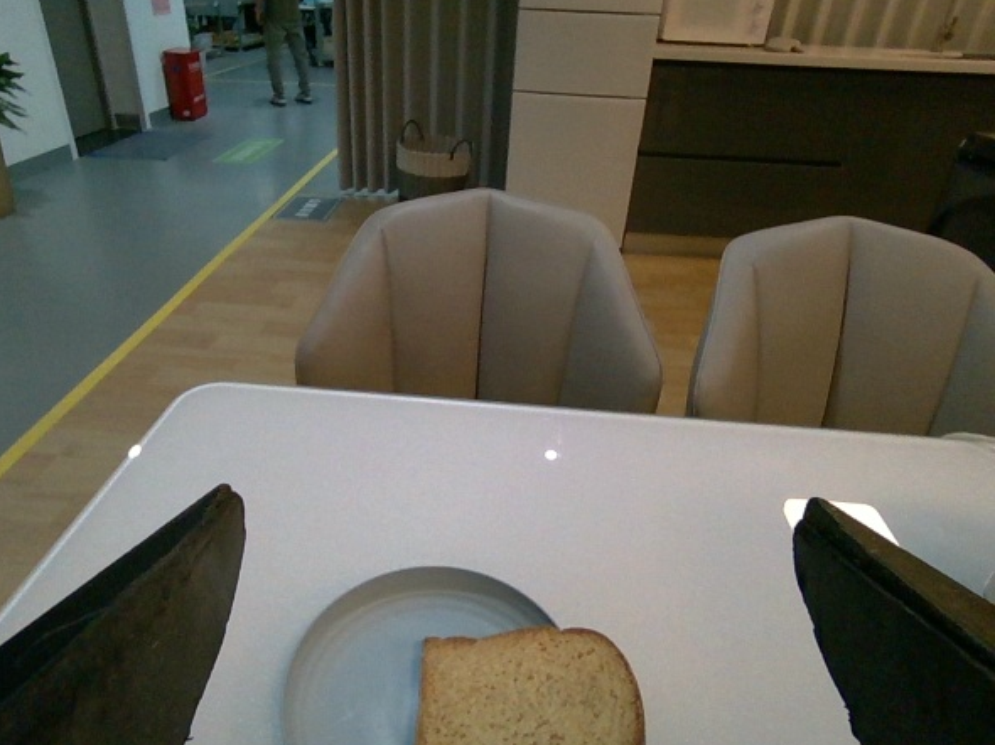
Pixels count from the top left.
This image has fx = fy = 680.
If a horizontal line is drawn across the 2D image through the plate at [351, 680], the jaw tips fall above it.
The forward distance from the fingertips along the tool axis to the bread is 17.7 cm.
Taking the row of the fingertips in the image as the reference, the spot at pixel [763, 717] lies below it.
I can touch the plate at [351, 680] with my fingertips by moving 7.8 cm to the left, 33.5 cm down and 21.0 cm forward.
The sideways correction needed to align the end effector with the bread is 3.6 cm to the right.
